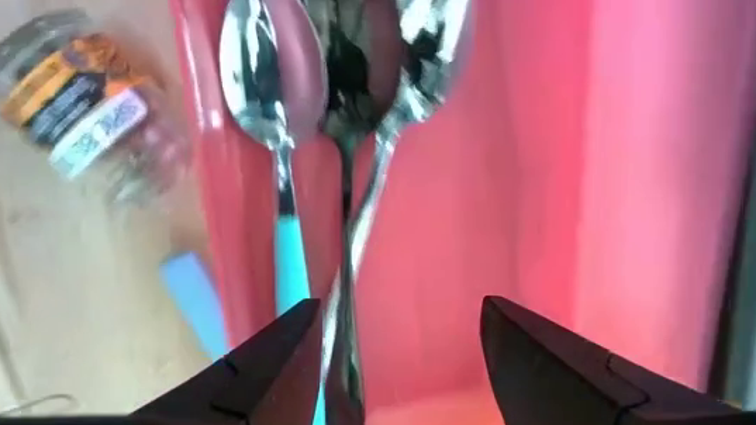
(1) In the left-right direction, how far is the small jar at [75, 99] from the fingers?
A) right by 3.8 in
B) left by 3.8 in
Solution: B
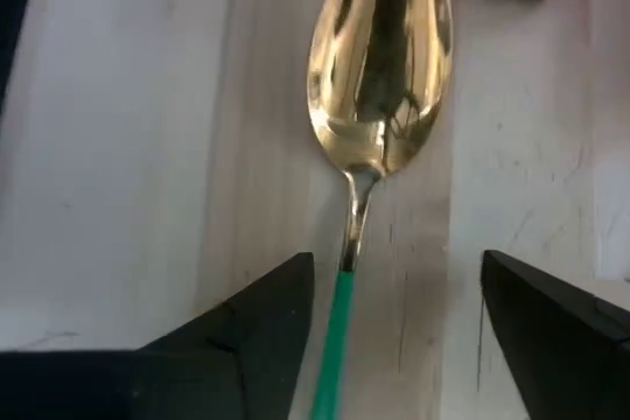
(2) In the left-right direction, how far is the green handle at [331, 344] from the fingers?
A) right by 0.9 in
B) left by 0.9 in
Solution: B
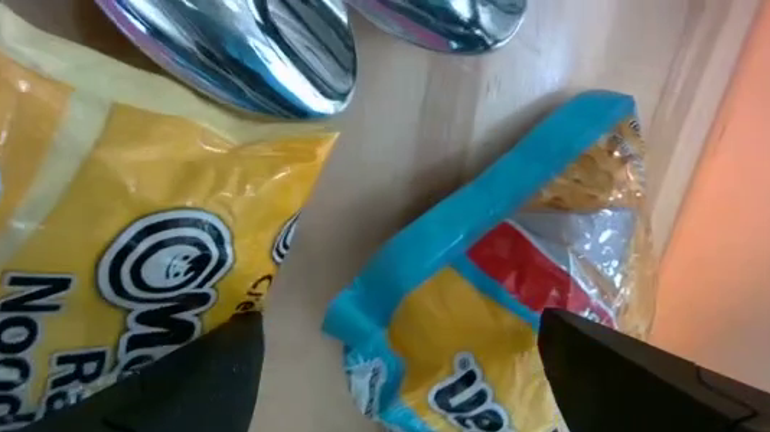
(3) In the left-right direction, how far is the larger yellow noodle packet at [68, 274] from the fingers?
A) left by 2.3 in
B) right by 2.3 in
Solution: A
